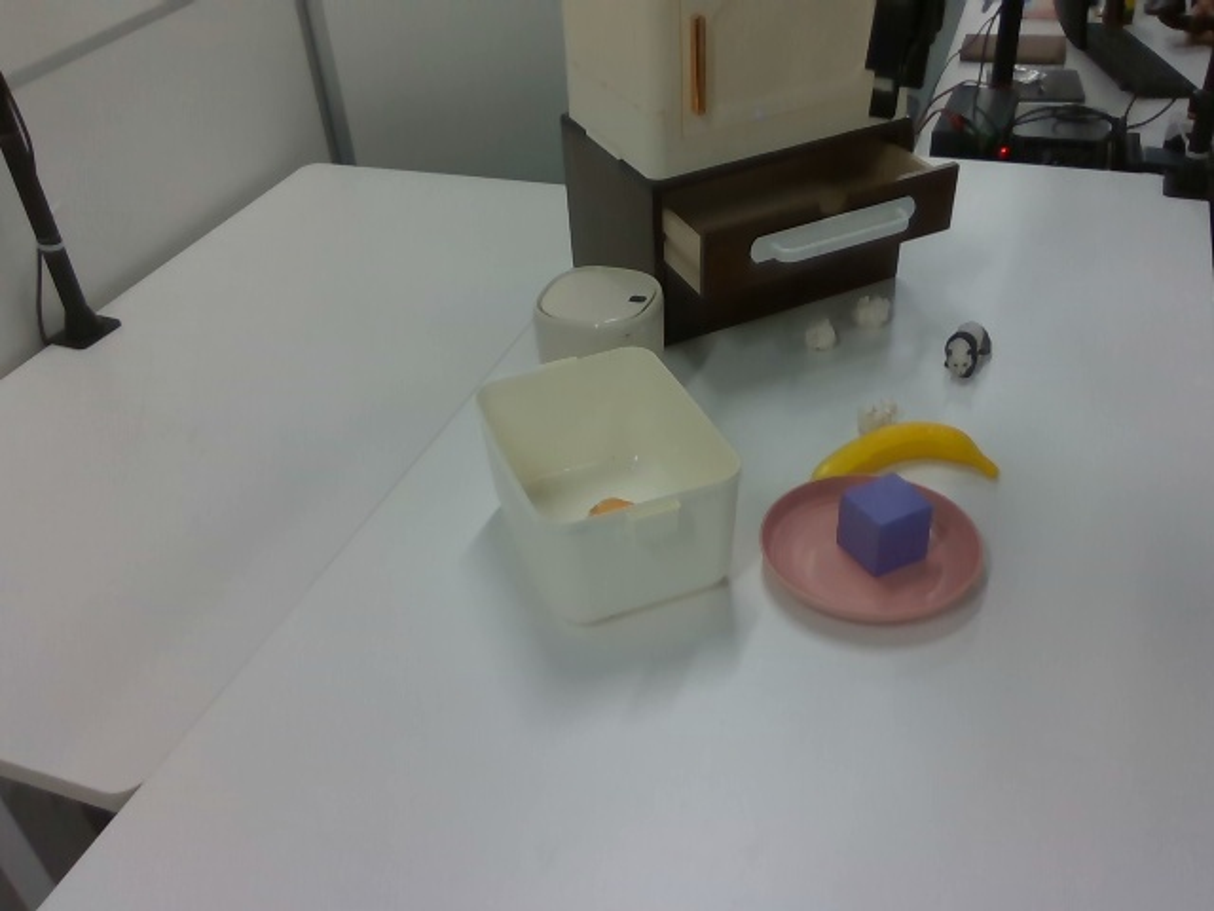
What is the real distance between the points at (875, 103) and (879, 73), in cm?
2.9
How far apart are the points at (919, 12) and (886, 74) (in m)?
0.057
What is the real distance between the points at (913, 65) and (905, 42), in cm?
9.6
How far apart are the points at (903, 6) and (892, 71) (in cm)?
4.9
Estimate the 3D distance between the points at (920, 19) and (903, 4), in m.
0.045
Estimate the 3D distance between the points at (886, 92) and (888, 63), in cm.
3.2
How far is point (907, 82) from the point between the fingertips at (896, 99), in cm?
4.3
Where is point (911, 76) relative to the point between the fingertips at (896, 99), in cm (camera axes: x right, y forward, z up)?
2.0, 2.6, 2.9
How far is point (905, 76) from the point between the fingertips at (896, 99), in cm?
4.4
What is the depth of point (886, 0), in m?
0.920
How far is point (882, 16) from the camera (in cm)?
92.5
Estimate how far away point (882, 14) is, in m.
0.924
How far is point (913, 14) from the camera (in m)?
0.947
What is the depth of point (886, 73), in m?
0.945
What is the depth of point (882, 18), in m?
0.925
